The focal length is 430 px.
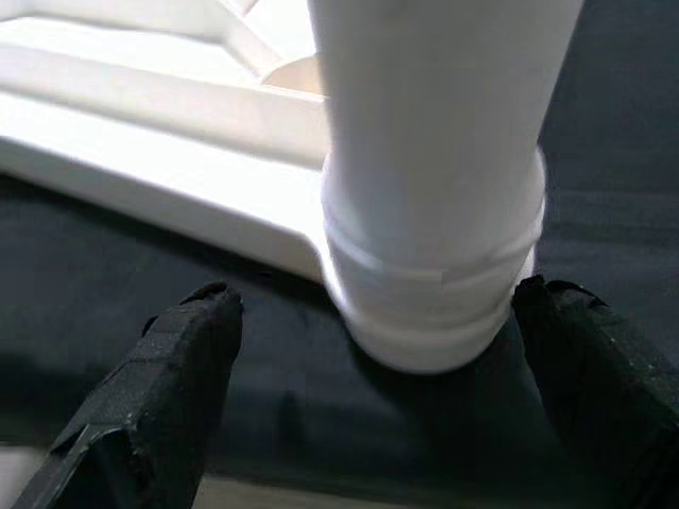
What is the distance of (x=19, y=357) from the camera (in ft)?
0.50

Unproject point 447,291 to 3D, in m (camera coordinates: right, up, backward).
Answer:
(0.022, -0.008, -0.085)

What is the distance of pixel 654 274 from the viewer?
0.424 ft

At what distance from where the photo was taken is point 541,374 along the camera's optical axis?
0.09 m

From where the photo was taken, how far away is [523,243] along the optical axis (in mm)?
80

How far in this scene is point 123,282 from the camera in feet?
0.54

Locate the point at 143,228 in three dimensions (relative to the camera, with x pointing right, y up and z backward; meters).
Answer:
(-0.080, 0.009, -0.176)

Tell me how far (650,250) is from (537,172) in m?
0.09

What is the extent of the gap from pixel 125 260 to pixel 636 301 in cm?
17.8

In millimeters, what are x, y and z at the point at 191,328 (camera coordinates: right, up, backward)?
(-27, -14, -79)

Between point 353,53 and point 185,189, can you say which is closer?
point 353,53

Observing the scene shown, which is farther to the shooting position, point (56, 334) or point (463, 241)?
point (56, 334)

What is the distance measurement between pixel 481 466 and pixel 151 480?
8.4 centimetres

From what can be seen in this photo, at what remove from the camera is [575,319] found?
79 millimetres

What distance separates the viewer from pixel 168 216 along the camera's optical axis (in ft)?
0.53

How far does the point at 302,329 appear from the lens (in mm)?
140

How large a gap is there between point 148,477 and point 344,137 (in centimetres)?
5.7

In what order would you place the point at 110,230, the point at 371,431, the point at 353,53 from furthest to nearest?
1. the point at 110,230
2. the point at 371,431
3. the point at 353,53

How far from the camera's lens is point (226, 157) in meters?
0.16

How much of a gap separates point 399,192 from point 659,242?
0.12 metres

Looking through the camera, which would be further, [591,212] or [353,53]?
[591,212]

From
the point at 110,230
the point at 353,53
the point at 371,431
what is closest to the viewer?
the point at 353,53

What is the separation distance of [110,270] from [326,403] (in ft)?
0.34
